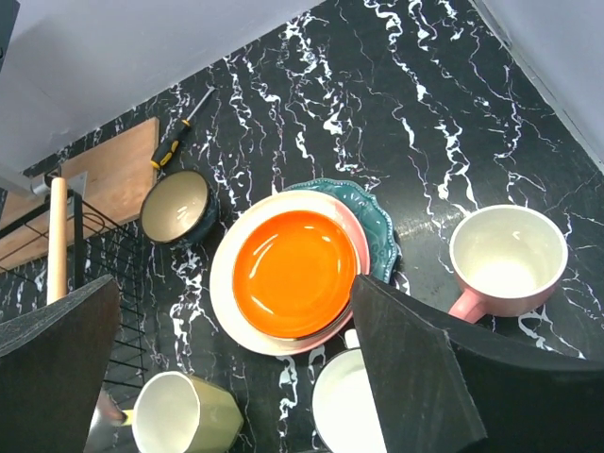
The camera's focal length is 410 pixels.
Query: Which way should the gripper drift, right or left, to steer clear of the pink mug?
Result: left
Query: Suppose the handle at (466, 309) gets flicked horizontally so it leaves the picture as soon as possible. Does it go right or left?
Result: right
